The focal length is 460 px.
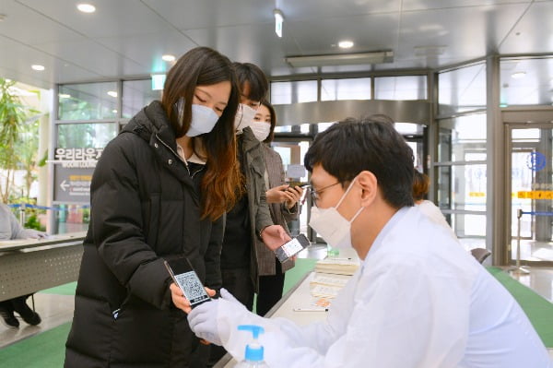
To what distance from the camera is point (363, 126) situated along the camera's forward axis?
3.41ft

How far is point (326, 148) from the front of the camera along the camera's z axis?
107cm

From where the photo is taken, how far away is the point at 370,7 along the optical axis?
534 centimetres

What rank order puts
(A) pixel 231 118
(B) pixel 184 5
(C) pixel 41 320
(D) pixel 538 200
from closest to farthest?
(A) pixel 231 118
(C) pixel 41 320
(B) pixel 184 5
(D) pixel 538 200

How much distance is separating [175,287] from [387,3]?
489 centimetres

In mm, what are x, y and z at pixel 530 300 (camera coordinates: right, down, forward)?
(2813, 1287, 5051)

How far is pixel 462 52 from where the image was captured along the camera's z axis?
6.93 meters

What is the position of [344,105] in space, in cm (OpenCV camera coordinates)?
(114, -132, 770)

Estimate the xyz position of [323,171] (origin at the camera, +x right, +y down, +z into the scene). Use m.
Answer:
(0.11, -0.03, 1.08)

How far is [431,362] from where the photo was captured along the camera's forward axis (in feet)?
2.63

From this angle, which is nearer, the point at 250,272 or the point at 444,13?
the point at 250,272

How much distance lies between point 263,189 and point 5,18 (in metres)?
5.37

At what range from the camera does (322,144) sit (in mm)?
1079

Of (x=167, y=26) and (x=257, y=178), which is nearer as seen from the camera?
(x=257, y=178)

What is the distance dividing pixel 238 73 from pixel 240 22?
4.15 metres

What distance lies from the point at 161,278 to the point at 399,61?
7109 mm

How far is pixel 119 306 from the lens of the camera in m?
1.31

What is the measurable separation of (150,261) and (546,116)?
7.44 metres

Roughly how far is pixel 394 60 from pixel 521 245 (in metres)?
3.59

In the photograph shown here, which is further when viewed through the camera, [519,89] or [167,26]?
[519,89]

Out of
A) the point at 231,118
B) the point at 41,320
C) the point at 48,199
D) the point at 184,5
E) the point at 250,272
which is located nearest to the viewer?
the point at 231,118

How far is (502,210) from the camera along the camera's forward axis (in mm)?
7148

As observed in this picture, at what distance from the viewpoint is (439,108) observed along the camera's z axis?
7.97 metres
